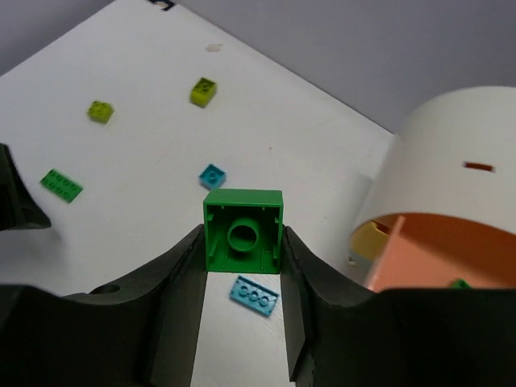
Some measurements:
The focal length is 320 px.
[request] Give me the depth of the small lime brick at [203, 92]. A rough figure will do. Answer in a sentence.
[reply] The distance from the camera to the small lime brick at [203, 92] is 573 mm.
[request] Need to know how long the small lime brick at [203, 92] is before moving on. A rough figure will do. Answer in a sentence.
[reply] The actual length of the small lime brick at [203, 92] is close to 51 mm.
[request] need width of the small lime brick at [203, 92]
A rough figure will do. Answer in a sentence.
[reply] Side to side, the width of the small lime brick at [203, 92] is about 36 mm.
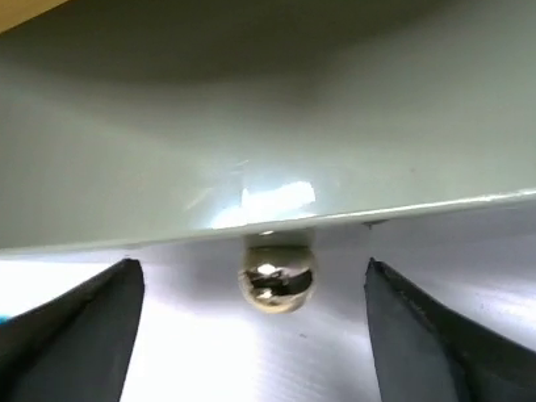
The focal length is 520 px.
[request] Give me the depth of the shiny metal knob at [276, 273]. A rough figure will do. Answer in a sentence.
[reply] The distance from the camera to the shiny metal knob at [276, 273] is 142 mm.
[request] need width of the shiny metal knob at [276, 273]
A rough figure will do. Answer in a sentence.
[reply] Side to side, the width of the shiny metal knob at [276, 273] is about 21 mm.
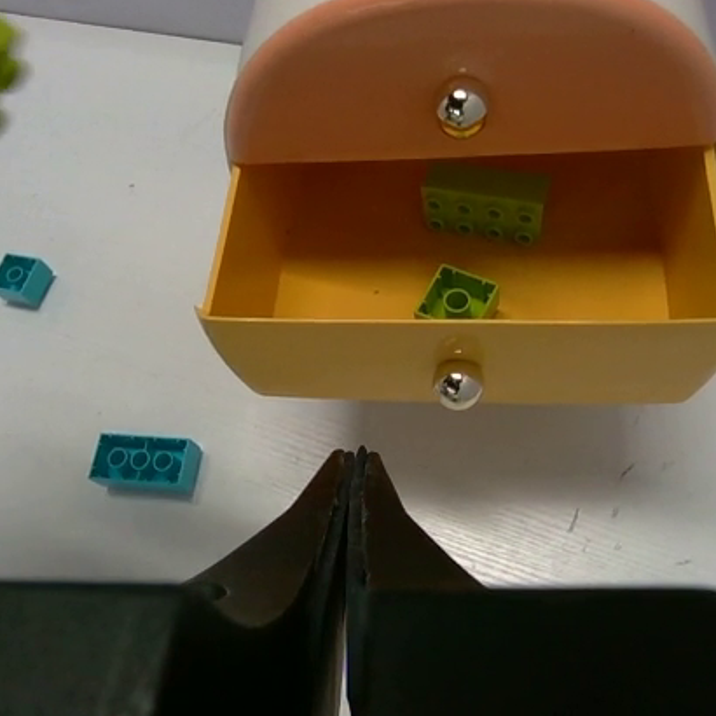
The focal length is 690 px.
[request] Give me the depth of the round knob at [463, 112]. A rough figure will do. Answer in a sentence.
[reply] The distance from the camera to the round knob at [463, 112] is 264 mm.
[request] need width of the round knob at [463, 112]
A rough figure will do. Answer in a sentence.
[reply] Side to side, the width of the round knob at [463, 112] is about 18 mm.
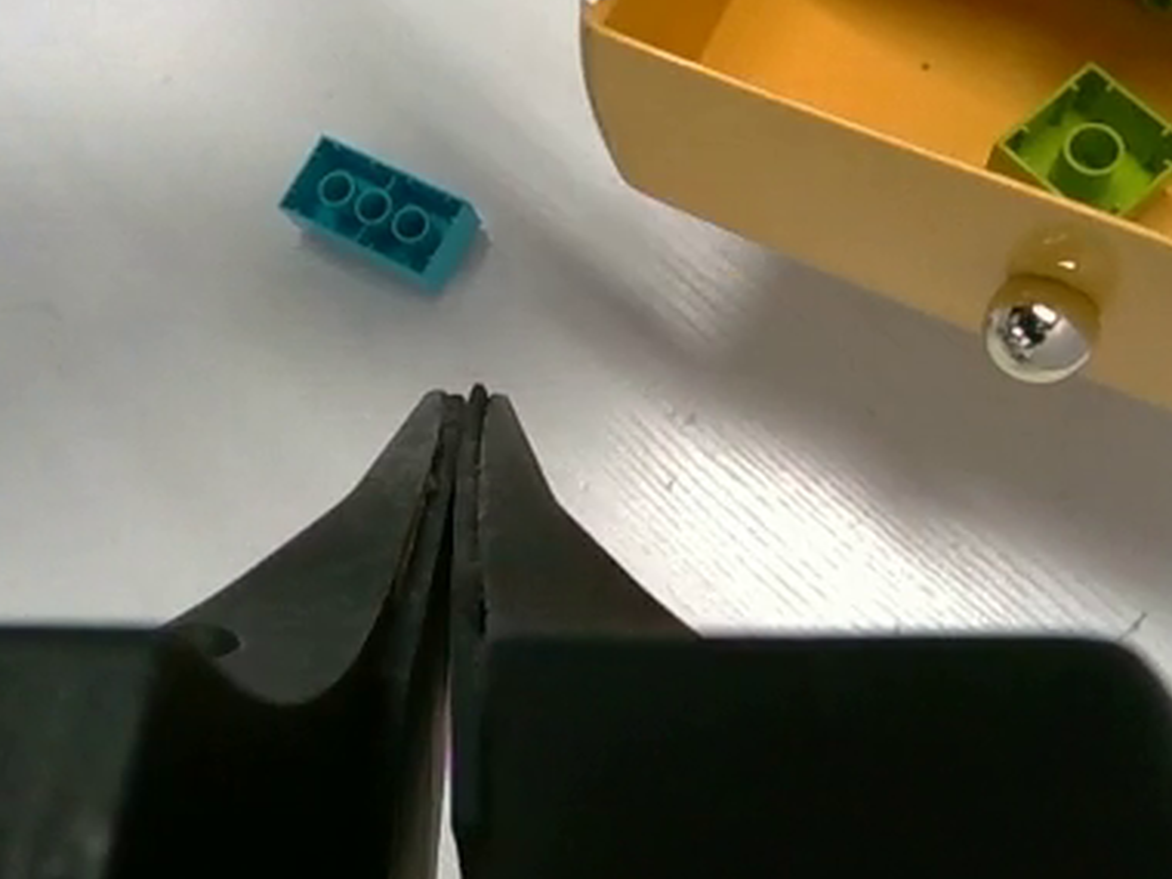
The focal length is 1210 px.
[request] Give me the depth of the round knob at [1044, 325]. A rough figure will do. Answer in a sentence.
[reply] The distance from the camera to the round knob at [1044, 325] is 244 mm.
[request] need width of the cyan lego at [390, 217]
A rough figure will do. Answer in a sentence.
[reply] Side to side, the width of the cyan lego at [390, 217] is about 33 mm.
